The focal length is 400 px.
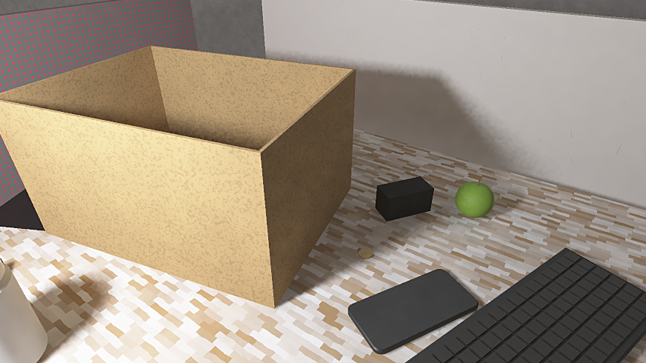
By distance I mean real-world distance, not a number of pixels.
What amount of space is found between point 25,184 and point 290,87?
0.42 m

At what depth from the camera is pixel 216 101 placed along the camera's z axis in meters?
0.75

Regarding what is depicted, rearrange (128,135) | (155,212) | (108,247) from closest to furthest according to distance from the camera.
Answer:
(128,135), (155,212), (108,247)

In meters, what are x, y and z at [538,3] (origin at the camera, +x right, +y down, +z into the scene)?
(1.245, -1.028, 2.326)

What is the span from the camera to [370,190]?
73.4cm

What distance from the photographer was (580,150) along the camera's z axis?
0.77m

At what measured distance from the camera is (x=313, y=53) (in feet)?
3.36

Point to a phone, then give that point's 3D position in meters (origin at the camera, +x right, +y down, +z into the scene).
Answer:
(410, 310), at (0.107, 0.158, 0.491)

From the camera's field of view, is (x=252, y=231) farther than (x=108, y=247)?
No

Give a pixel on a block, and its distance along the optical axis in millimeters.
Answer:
(404, 198), 643 millimeters

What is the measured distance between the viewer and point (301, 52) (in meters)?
1.04

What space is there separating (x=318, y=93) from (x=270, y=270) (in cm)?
32.0

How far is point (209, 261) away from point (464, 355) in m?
0.32

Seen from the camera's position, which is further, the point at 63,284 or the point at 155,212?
the point at 63,284

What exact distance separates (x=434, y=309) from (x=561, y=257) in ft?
0.70

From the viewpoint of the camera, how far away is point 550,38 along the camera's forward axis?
0.72 metres

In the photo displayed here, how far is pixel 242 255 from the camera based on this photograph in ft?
1.56

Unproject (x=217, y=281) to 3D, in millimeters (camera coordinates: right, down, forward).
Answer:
(-137, 130, 521)

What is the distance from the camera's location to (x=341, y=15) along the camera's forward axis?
93.2cm
